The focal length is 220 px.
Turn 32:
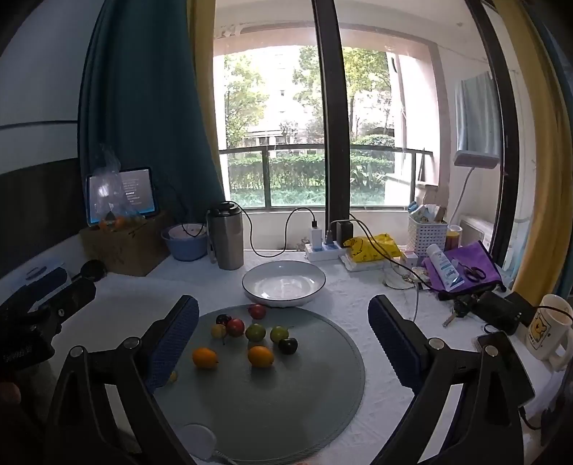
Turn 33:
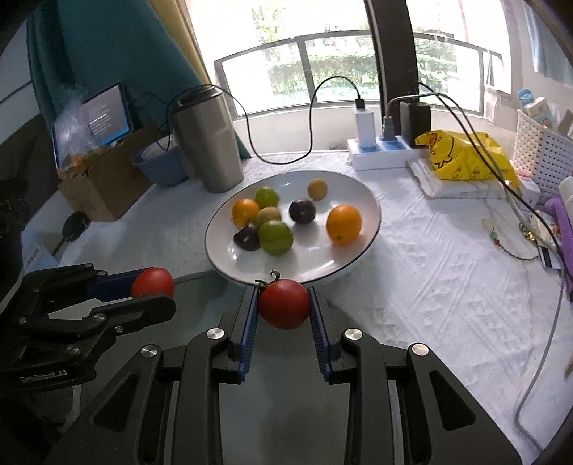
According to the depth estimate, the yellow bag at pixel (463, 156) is 188 mm from the camera.
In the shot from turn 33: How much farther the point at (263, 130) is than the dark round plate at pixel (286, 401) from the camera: 1689 mm.
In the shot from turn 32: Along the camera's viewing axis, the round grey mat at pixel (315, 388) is 239 mm out.
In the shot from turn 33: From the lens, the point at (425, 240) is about 191 mm away.
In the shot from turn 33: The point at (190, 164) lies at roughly 335 mm from the camera.
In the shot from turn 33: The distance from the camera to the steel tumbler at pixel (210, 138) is 287 mm.
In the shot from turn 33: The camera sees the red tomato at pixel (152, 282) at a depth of 121 mm.
